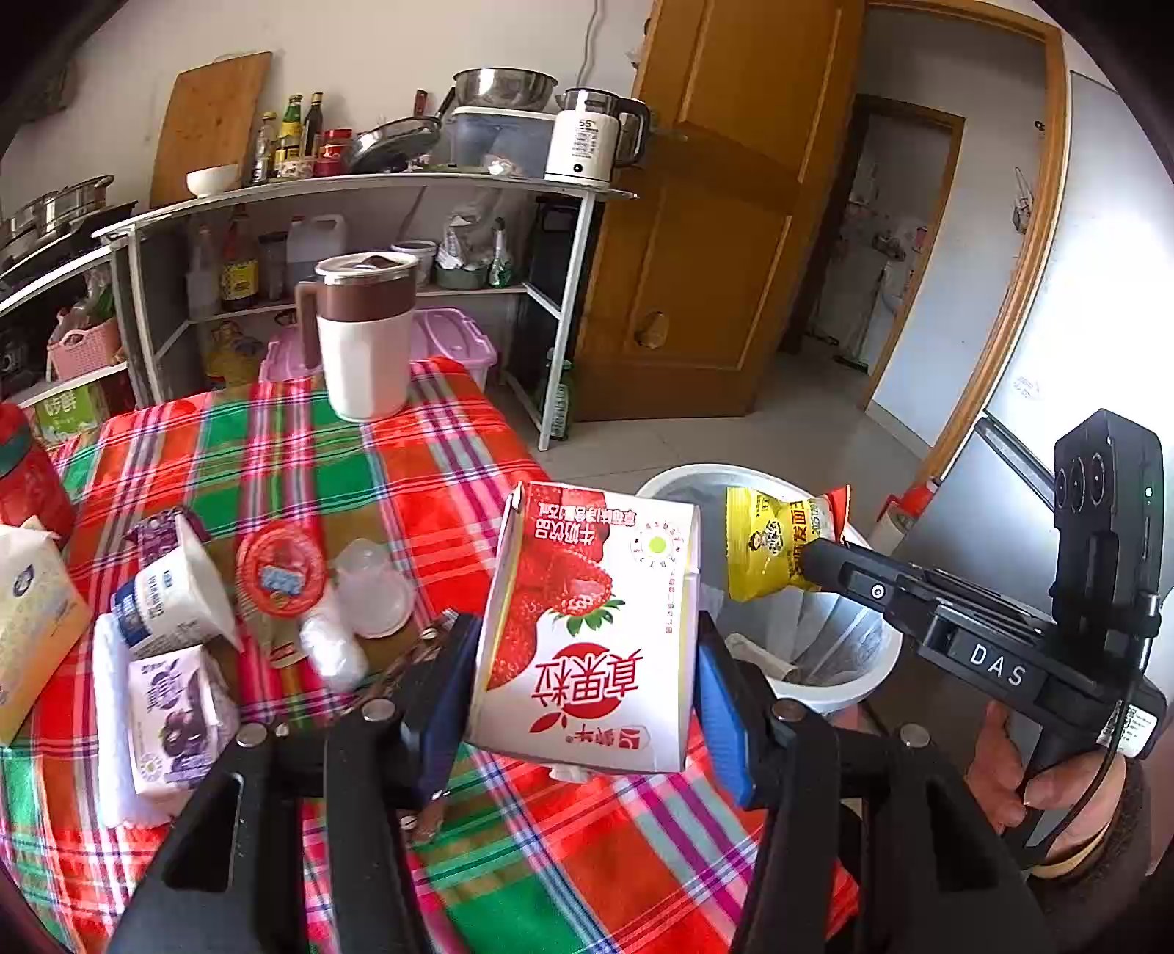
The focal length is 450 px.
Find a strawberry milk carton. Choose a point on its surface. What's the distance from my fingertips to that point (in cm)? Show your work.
Where the fingertips would meet: pixel (579, 622), depth ≈ 13.1 cm
Strawberry milk carton: pixel (588, 630), depth ≈ 10.1 cm
Forward = object depth − fingertip depth = 10.1 − 13.1 = -3.0 cm
Right of the fingertips ≈ 0.2 cm
Down from the fingertips ≈ -0.6 cm
Straight-line distance = √(forward² + right² + down²) = √((-3.0)² + 0.2² + (-0.6)²) = 3.1 cm
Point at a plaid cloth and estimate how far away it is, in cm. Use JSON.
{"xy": [532, 862], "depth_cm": 14.5}
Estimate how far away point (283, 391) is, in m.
0.36
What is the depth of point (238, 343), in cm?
91.1
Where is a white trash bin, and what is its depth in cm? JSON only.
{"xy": [837, 630], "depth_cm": 35.3}
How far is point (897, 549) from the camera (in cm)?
69.6
